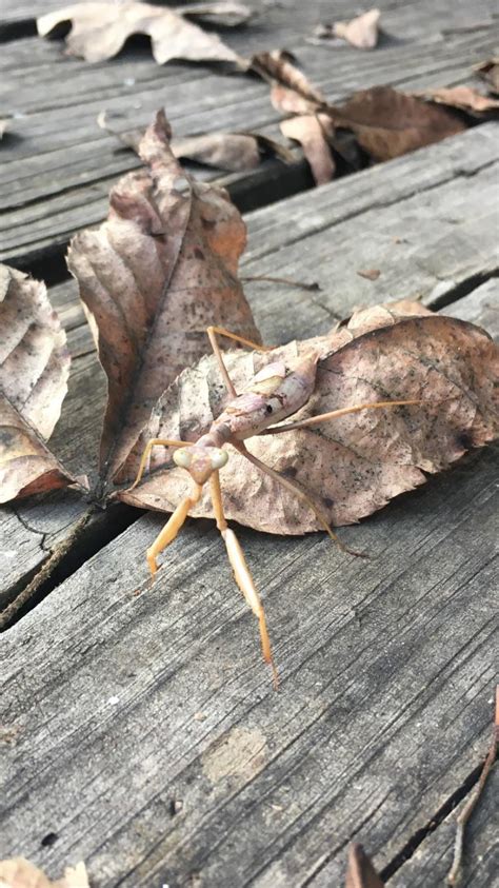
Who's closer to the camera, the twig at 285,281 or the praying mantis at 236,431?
praying mantis

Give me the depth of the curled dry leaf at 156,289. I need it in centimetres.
29

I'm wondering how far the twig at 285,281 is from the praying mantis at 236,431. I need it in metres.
0.08

